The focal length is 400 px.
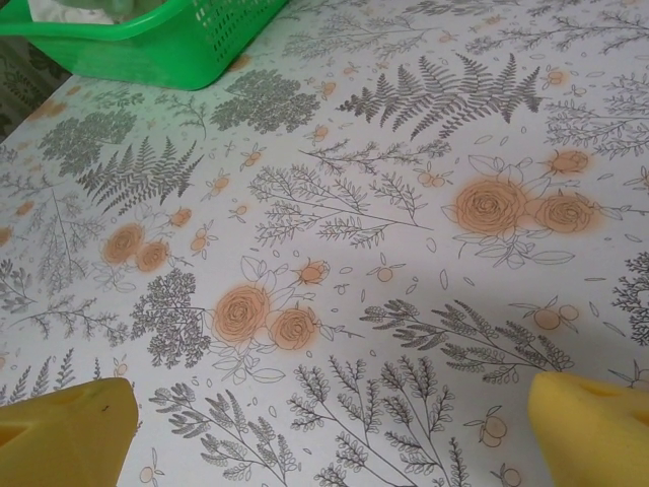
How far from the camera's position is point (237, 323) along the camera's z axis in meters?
0.257

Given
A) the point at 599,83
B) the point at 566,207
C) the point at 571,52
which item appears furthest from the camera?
the point at 571,52

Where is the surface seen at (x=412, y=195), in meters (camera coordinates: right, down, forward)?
(0.057, -0.032, 0.268)

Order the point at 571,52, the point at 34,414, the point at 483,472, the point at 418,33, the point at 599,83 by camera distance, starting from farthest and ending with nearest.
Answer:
the point at 418,33
the point at 571,52
the point at 599,83
the point at 483,472
the point at 34,414

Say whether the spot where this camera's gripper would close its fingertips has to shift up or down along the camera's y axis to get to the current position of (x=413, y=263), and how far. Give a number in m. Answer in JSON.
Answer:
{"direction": "up", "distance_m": 0.023}

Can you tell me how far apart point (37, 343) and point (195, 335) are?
0.480 ft

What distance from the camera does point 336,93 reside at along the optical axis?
354 mm

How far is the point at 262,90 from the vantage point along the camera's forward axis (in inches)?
15.58

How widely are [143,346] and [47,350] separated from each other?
0.091 m

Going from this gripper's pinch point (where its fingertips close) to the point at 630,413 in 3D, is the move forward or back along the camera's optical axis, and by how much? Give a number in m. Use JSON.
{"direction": "back", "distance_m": 0.023}

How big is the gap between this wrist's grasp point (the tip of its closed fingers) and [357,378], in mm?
127

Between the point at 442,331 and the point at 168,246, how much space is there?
0.221 metres

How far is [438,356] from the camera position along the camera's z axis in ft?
0.677

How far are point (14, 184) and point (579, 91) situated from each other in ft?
1.877

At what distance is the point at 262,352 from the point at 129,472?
0.329ft

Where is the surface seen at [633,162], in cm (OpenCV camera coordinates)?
(18.0, -4.7, 23.0)

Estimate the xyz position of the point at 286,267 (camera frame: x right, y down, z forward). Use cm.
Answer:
(-2.8, 1.6, 26.9)

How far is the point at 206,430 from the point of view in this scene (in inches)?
8.85

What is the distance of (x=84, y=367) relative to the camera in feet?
0.909

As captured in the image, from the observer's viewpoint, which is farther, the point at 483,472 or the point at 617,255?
the point at 617,255

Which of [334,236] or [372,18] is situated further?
[372,18]

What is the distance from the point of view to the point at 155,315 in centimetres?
28.3

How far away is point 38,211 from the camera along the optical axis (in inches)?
16.11

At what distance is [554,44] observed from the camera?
0.302 meters

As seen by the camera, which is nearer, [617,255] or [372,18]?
[617,255]

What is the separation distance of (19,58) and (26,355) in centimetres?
51.2

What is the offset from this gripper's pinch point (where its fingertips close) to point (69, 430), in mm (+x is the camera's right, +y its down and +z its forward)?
(-49, -1, -21)
